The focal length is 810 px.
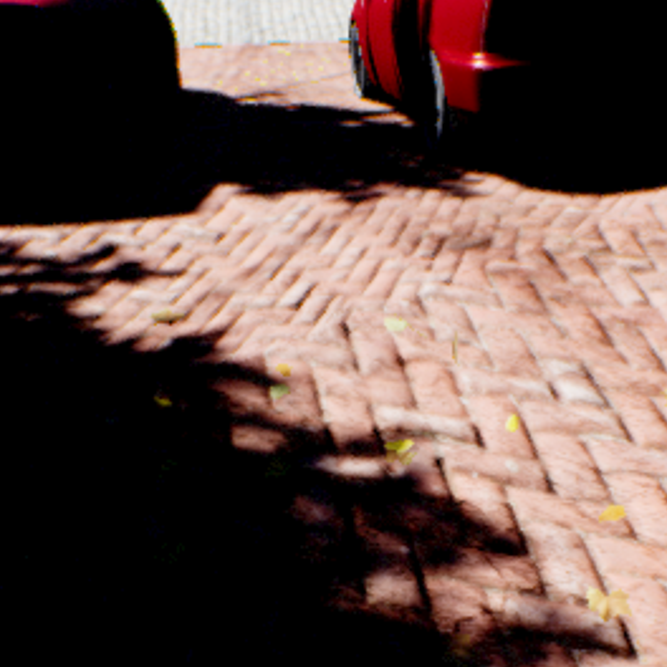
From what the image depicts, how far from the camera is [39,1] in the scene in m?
5.56

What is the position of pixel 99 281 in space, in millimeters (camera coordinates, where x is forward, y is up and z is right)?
(4569, 216, -1225)

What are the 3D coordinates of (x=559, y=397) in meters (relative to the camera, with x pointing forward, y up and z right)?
(3.24, -0.28, 0.92)

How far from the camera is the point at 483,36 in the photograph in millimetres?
5118

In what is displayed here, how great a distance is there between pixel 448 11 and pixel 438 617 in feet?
13.9

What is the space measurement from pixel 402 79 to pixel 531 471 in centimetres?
463

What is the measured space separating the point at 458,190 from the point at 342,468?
2.90 meters

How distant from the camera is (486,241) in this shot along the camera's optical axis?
4.51m

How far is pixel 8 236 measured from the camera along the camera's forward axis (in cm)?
528

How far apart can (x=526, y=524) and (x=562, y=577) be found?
0.83 ft

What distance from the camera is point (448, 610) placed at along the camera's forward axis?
2.35 meters

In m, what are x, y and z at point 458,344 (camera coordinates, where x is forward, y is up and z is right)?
(3.60, -0.08, 0.56)

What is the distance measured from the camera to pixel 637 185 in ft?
17.0

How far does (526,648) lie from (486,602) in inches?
8.0

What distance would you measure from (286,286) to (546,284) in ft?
4.24

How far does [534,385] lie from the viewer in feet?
10.9

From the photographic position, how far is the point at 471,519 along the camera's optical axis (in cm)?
268

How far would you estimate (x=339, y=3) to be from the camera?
15.5 meters
